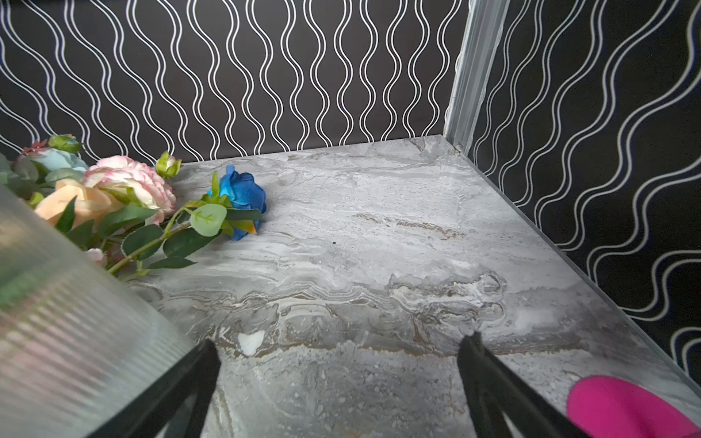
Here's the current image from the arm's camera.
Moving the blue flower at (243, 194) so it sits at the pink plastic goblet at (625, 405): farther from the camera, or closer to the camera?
closer
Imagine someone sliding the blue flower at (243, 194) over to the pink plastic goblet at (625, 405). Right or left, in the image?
right
